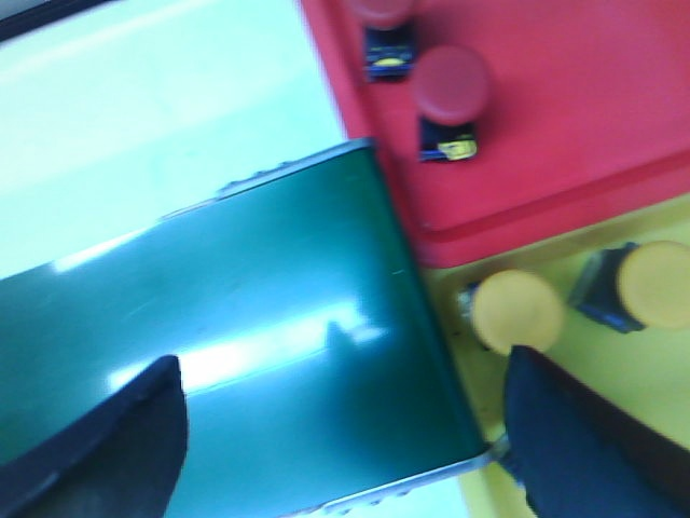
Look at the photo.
The red tray at (583, 126) would linger in the frame longest under a pan in which direction, right or left?
(A) left
(B) right
Answer:
(B)
Scanning the image from right to left, is the red button at (451, 75) passed before the yellow button at (652, 280)?
(A) no
(B) yes
Answer:
(A)
Going to the yellow button at (652, 280) after the red button at (451, 75), would the gripper head left or right?
(A) left
(B) right
Answer:
(B)
To set a sponge in the same half of the image as the part of the red tray at (583, 126), should the robot put it in the left or right half?
(A) right
(B) left
Answer:
(A)
